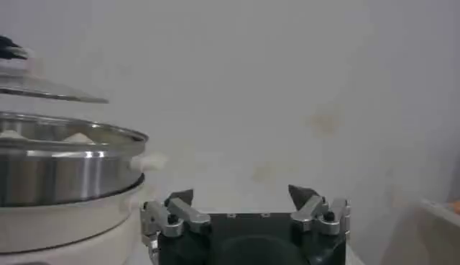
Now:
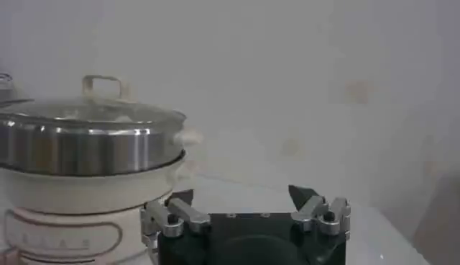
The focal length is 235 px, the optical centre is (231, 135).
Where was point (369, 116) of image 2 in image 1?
[336, 145]
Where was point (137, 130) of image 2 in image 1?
[88, 153]
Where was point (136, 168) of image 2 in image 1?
[84, 195]
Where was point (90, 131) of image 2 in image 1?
[28, 152]
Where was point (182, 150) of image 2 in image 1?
[140, 176]
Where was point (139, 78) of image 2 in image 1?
[105, 95]
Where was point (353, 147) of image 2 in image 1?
[322, 175]
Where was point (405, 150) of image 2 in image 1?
[370, 180]
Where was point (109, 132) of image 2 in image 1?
[53, 154]
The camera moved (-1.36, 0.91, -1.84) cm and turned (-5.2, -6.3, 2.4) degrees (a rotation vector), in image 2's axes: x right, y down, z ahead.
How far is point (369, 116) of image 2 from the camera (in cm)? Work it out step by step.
Match in image 1: (336, 145)
Lens distortion: small
Corrected for the turn = (336, 145) rotated by (5.2, 6.3, -2.4) degrees = (369, 118)
Disparity in y = 118 - 116 = 2 px, too small to triangulate
Depth ≈ 64.5 cm
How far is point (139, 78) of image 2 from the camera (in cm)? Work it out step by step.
Match in image 1: (105, 95)
Lens distortion: small
Corrected for the turn = (105, 95) rotated by (5.2, 6.3, -2.4) degrees = (133, 80)
Disparity in x = 133 - 139 = -6 px, too small to triangulate
Depth ≈ 75.7 cm
